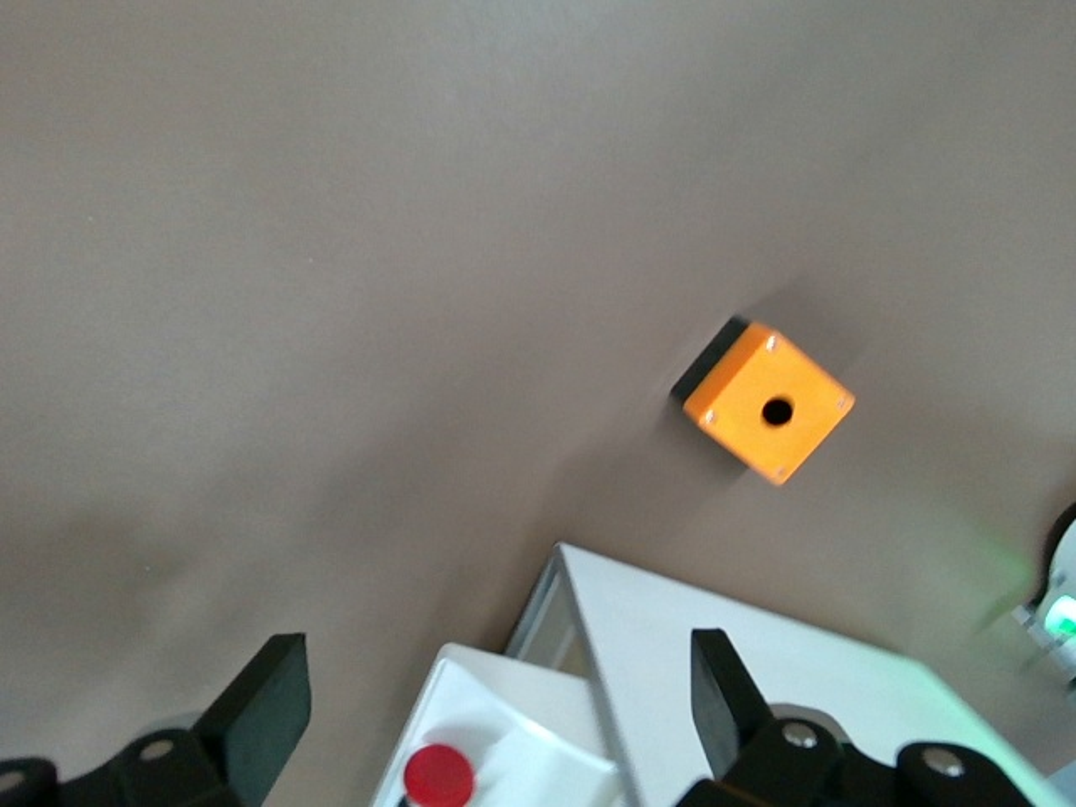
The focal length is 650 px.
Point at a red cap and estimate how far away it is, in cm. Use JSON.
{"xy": [439, 774], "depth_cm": 33.8}
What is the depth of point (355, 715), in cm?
53.2
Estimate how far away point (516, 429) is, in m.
0.465
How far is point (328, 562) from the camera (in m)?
0.484
